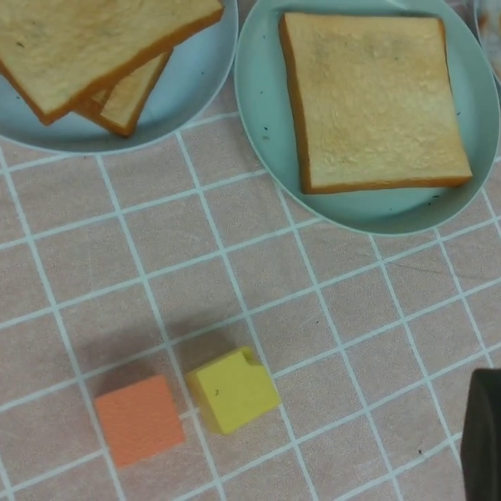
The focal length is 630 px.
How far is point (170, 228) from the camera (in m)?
0.40
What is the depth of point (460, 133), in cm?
45.2
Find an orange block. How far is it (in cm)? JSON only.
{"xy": [136, 411], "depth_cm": 32.3}
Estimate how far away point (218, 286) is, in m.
0.40
